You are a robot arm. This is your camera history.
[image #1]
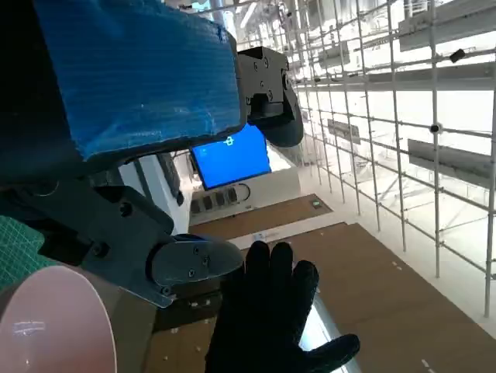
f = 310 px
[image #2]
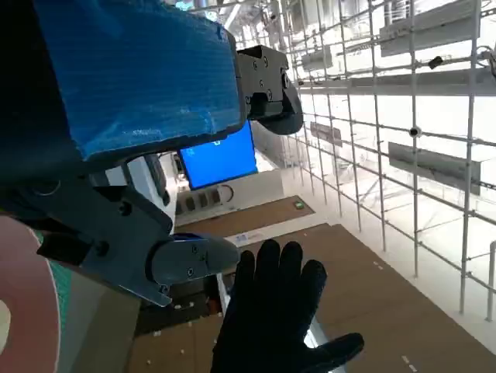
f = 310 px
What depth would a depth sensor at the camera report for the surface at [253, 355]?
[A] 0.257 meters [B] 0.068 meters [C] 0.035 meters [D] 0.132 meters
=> A
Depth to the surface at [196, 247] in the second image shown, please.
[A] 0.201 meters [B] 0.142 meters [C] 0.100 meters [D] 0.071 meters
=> C
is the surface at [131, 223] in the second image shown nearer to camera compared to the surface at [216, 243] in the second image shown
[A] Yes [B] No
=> A
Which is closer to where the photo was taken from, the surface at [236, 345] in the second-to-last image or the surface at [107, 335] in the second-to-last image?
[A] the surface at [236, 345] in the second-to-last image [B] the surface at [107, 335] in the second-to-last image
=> A
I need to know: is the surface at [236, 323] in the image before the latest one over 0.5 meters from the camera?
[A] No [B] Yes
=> A
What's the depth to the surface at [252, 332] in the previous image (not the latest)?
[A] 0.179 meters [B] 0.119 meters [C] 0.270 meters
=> C
